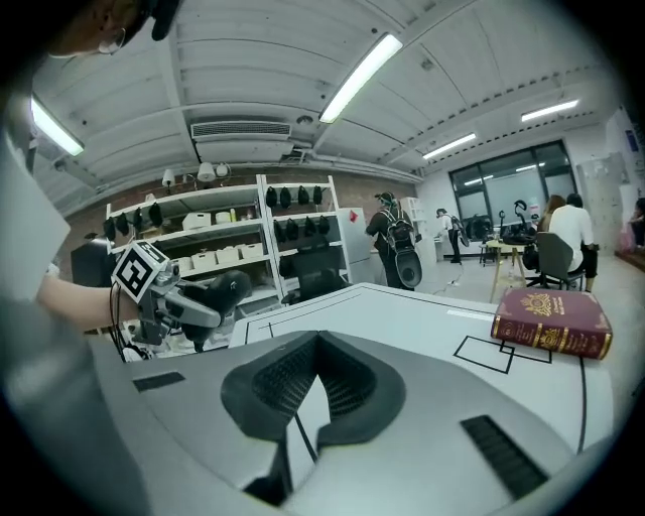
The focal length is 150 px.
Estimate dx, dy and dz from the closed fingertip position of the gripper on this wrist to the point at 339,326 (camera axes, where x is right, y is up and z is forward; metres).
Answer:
(0.054, -0.132, 0.273)

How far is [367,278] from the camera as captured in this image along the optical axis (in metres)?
2.342

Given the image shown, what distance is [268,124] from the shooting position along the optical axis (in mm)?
1559

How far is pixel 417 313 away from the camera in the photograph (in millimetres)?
334

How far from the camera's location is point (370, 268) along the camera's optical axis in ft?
7.812

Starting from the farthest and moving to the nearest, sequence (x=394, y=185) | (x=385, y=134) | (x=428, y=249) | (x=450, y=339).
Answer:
(x=394, y=185) > (x=428, y=249) > (x=385, y=134) > (x=450, y=339)

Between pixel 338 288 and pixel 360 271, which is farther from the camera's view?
pixel 360 271

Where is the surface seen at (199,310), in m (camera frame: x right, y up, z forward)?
(-0.168, -0.075, 0.169)

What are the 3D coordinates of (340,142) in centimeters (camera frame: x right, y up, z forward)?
(36.5, 219.0, 251.6)

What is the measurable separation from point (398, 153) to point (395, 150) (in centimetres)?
12.1

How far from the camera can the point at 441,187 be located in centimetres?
354.5

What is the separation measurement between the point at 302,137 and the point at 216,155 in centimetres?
144.5

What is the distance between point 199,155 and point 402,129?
3541mm

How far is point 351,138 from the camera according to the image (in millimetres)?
2426

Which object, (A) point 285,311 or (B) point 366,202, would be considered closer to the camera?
(A) point 285,311

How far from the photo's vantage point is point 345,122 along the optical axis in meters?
1.971

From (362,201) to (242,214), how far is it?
2486 mm

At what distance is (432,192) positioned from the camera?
3.794 meters

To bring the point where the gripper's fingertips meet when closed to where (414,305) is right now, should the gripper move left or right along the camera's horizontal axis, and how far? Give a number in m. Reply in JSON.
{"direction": "right", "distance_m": 0.271}

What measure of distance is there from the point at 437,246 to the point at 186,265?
5312 mm

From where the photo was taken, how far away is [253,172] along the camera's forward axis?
89.40 inches

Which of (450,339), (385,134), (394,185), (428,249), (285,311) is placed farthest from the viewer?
(394,185)

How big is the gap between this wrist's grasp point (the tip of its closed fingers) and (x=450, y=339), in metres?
0.288

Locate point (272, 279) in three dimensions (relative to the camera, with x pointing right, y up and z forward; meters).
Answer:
(-0.687, -0.332, 2.078)

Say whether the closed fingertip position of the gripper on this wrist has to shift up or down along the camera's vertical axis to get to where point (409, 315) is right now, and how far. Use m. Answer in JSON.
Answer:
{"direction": "down", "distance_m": 0.098}

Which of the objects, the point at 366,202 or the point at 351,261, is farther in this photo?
the point at 366,202

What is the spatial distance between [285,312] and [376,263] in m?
2.251
